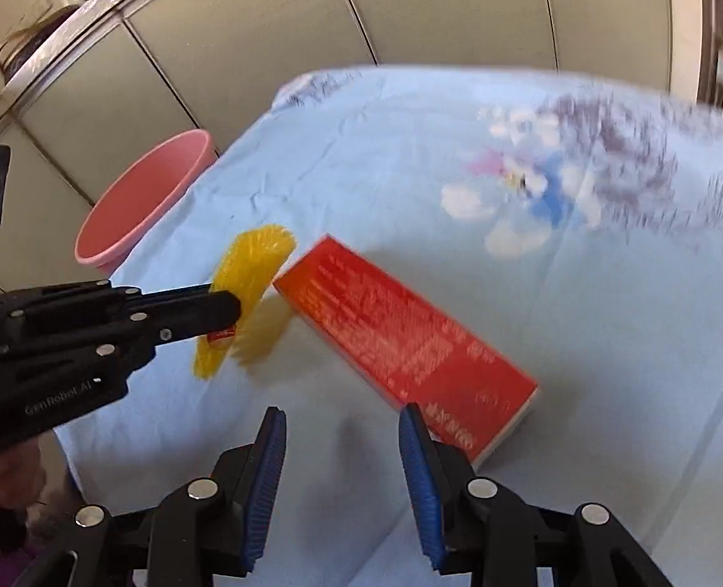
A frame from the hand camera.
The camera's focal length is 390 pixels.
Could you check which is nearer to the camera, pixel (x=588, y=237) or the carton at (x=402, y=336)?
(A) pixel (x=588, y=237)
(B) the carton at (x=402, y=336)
B
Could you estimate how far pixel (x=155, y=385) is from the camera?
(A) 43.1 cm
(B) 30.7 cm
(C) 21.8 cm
C
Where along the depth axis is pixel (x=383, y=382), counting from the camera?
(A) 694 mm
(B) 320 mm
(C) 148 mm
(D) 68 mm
C
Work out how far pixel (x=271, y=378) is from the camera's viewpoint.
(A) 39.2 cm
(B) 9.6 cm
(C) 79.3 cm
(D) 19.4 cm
D
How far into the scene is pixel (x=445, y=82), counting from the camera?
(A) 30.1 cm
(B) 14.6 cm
A
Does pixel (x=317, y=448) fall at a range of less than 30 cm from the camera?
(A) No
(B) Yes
B
